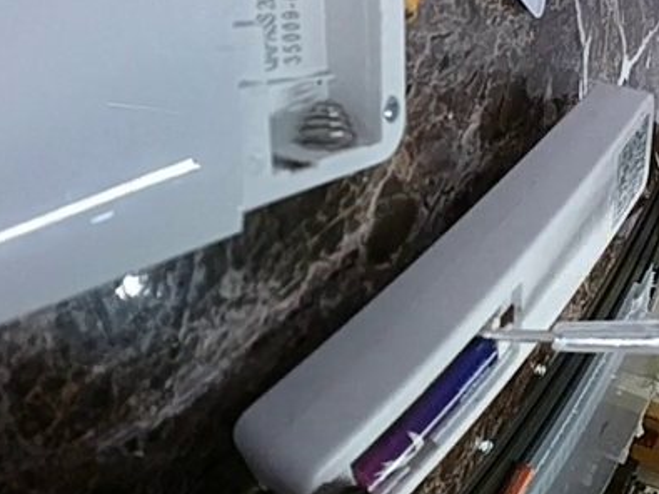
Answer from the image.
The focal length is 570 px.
The distance from the camera to the point at (526, 454) is 257 millimeters.
The point at (576, 274) lies at roughly 143 millimeters from the camera.
distance from the point at (341, 466) to the point at (287, 189) is roughly 47 millimeters
